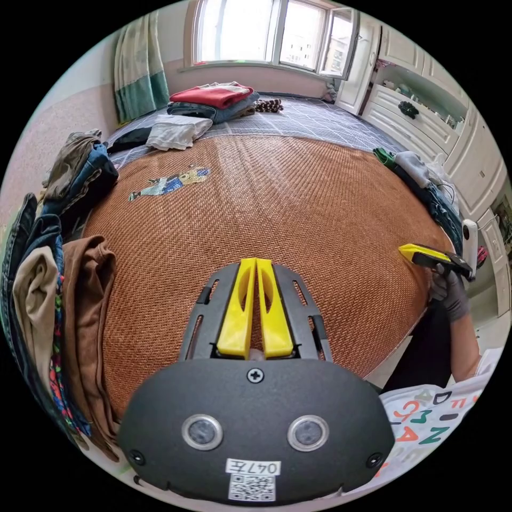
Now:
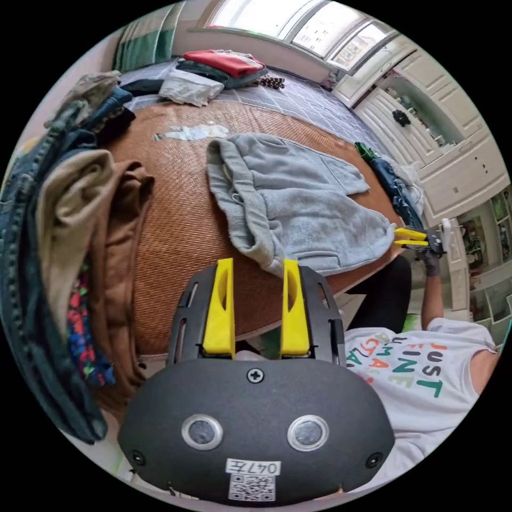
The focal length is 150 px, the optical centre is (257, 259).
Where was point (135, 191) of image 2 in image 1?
[93, 273]
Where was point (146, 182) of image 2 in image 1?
[105, 260]
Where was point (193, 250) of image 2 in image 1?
[146, 347]
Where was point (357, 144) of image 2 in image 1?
[375, 151]
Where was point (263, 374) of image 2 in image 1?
on the gripper
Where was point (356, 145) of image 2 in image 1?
[374, 153]
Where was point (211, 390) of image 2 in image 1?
on the gripper
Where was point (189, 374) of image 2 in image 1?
on the gripper
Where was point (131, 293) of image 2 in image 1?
[102, 374]
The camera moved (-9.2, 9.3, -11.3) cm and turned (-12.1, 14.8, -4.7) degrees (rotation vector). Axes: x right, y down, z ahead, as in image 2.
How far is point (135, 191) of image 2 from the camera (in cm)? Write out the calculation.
Match in image 1: (93, 273)
Lens distortion: too large to triangulate
Depth: about 19.4 cm
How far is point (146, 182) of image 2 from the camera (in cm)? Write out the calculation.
Match in image 1: (105, 260)
Lens distortion: too large to triangulate
Depth: about 21.7 cm
